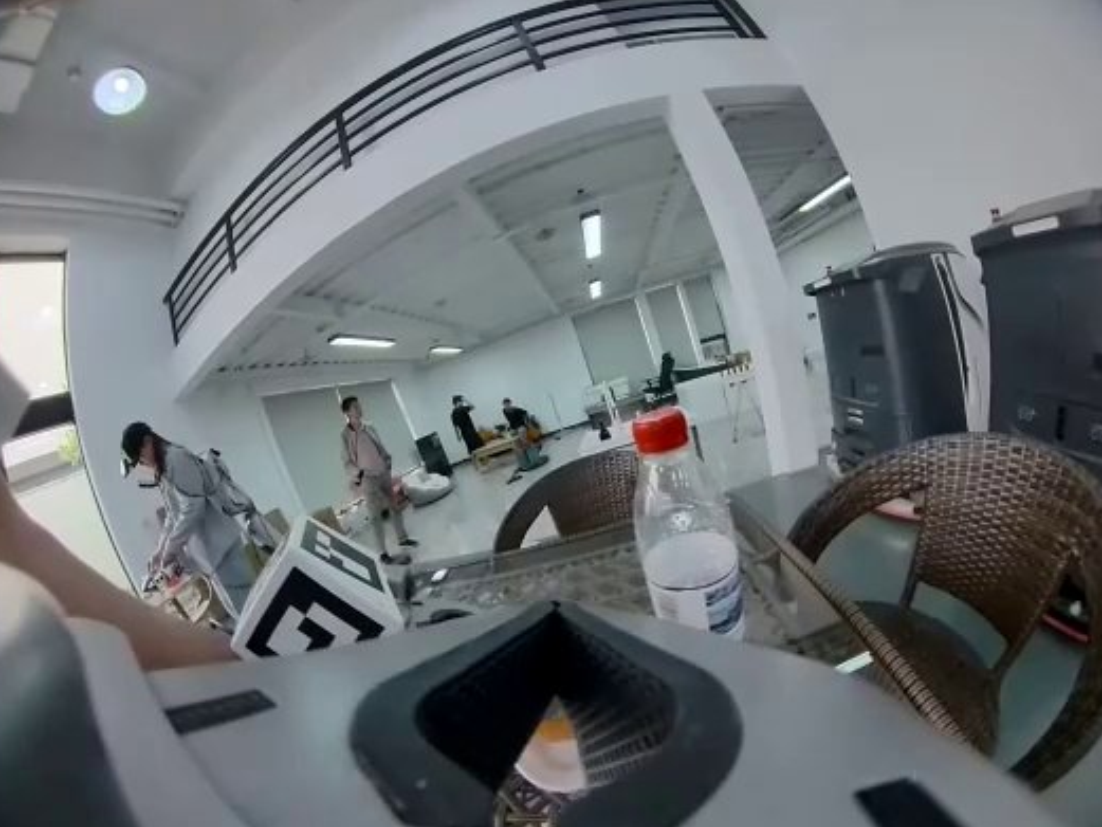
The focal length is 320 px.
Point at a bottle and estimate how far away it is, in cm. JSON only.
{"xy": [684, 531], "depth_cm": 16.8}
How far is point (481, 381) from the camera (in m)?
5.210
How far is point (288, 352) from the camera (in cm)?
320.1
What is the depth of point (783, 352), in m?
1.467
